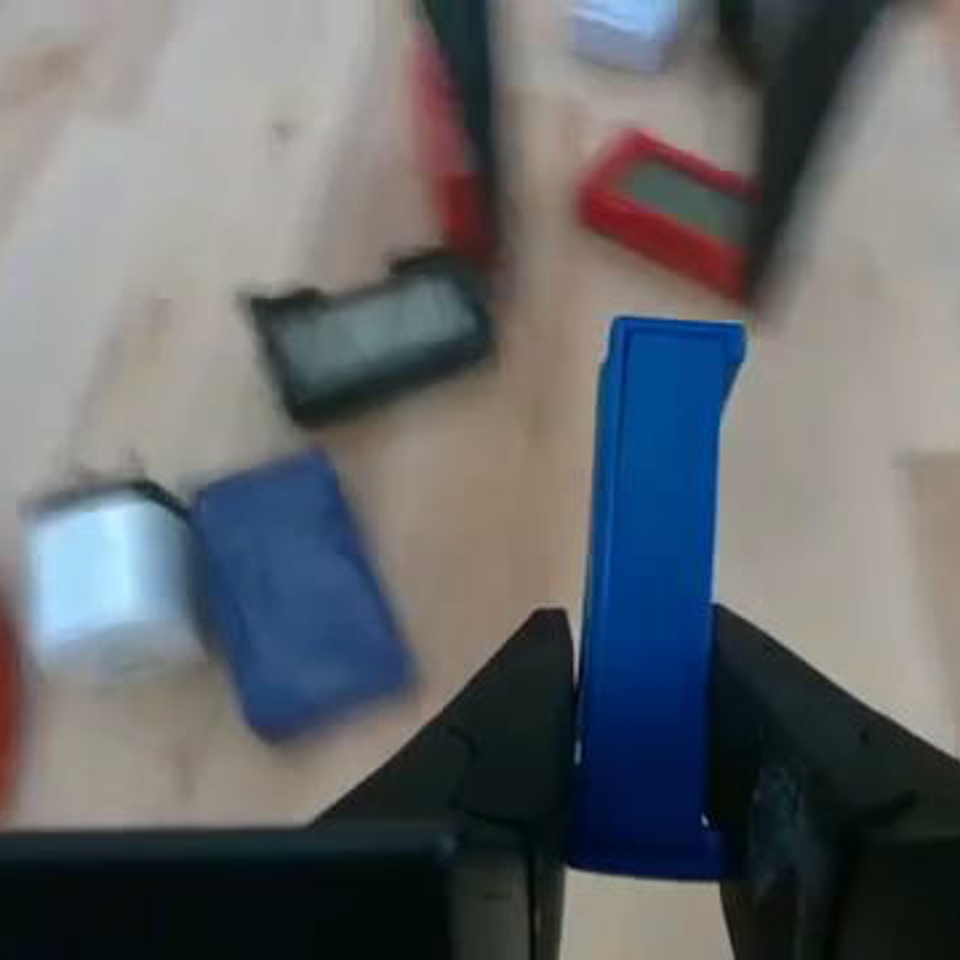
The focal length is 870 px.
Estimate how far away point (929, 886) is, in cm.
4.9
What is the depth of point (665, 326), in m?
0.10
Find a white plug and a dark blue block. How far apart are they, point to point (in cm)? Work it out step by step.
White plug: pixel (110, 577), depth ≈ 17.0 cm
Dark blue block: pixel (297, 588), depth ≈ 18.5 cm
Difference in the image plane ≈ 3.3 cm
Depth difference = 18.5 - 17.0 = 1.5 cm
Total distance = sqrt(difference in the image plane^2 + depth difference^2) = sqrt(3.3^2 + 1.5^2) = 3.6 cm
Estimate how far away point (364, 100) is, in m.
0.30
